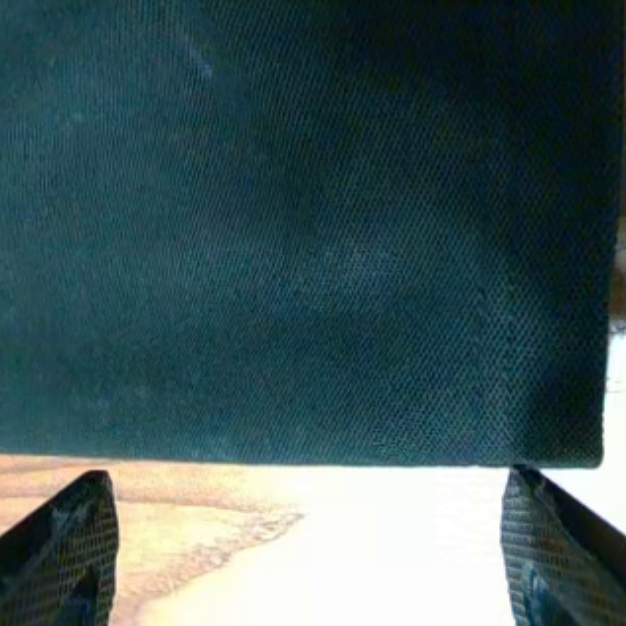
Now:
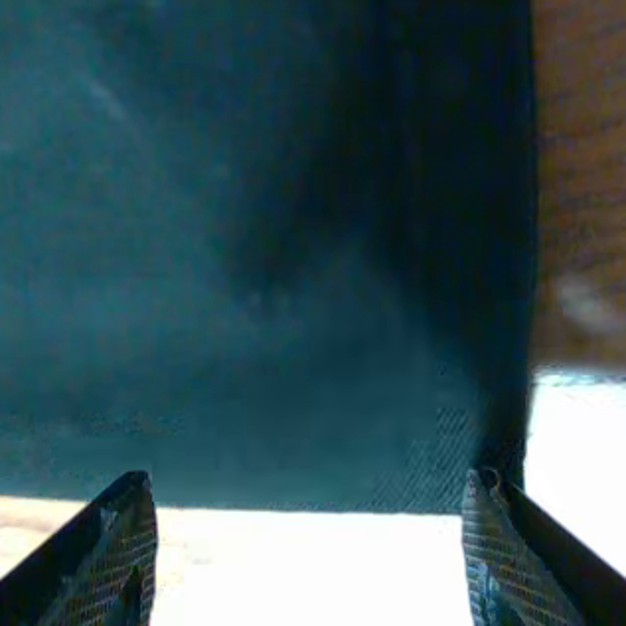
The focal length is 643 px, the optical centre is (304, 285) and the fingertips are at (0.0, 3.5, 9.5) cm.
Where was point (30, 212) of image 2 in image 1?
[107, 176]
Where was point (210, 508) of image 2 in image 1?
[282, 465]
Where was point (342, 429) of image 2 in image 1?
[409, 385]
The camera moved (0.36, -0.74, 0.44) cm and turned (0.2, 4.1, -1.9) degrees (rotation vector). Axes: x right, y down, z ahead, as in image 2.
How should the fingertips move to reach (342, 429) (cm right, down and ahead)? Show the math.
Same point in image 1: (409, 385)
Lens distortion: small
Corrected for the turn = (409, 385) rotated by (-0.2, -4.1, 1.9) degrees = (359, 389)
Disparity in y = 389 - 429 = -40 px
Pixels from centre = 389 - 285 = 104 px
Depth = (focal length * move down - pixels from centre * move ahead) / disparity = (643 * (-0.74) - 104 * 0.44) / (-40) = (-475.82 - 45.76) / (-40) = -521.58 / (-40) = 13.0 cm
Right of the camera = (x - centre x) * depth / focal length = (342 - 304) * 13.0 / 643 = 0.8 cm
Down from the camera = (y - centre y) * depth / focal length = (429 - 285) * 13.0 / 643 = 2.9 cm
Offset = (right, down, depth) - fingertips = (0.8, 2.9, 13.0) - (0.0, 3.5, 9.5) = (0.8, -0.6, 3.5) cm
Between the fingers? no
